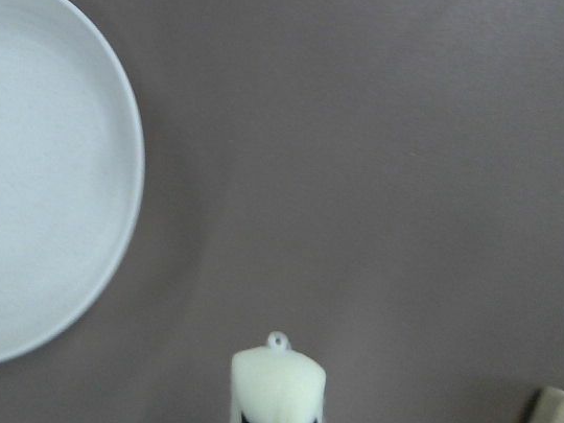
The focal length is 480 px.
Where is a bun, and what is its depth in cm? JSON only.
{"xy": [278, 388], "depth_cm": 13.9}
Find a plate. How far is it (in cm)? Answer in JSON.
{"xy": [6, 163], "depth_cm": 26.6}
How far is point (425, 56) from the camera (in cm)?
25.2
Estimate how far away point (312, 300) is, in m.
0.250
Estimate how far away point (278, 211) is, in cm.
25.4
